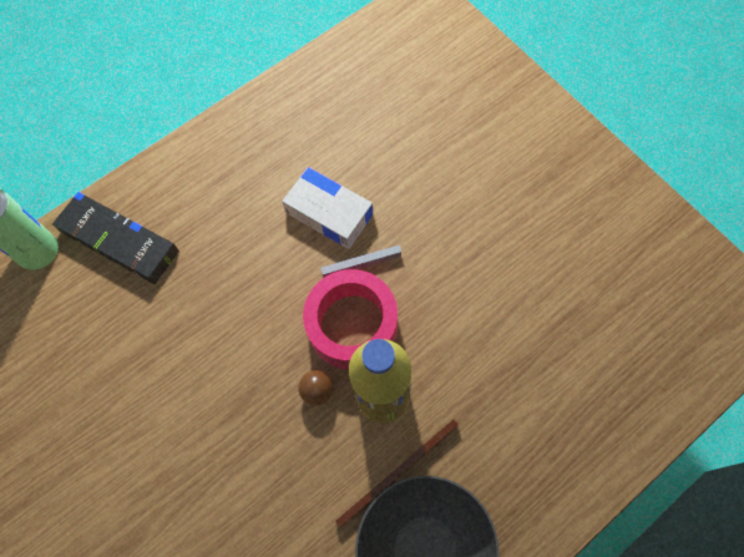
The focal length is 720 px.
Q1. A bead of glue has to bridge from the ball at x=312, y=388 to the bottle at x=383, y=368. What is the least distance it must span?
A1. 2.6 cm

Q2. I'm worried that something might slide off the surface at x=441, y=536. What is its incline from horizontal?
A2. 0°

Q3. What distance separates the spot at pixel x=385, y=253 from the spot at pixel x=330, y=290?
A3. 9.0 cm

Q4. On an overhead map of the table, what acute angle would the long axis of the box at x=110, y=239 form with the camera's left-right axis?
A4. 30°

